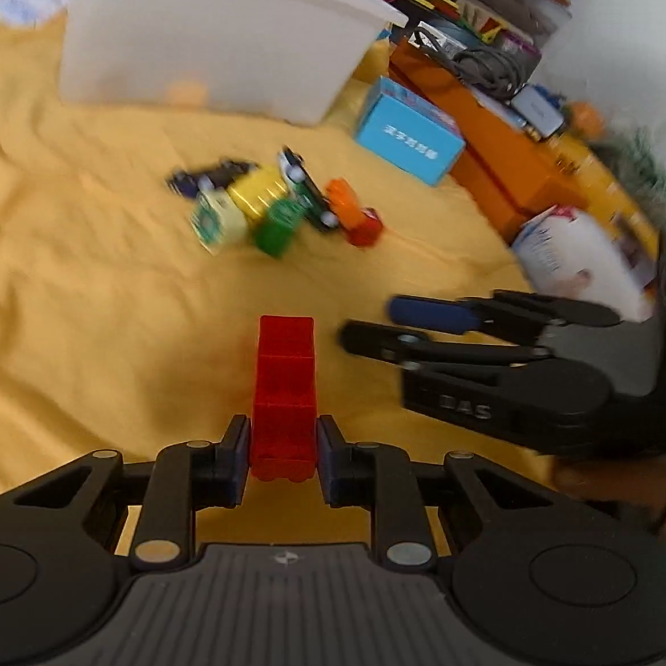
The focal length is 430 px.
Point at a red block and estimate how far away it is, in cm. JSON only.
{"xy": [285, 380], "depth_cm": 14.8}
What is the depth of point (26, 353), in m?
0.151
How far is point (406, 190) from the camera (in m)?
0.360
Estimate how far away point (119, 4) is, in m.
0.194
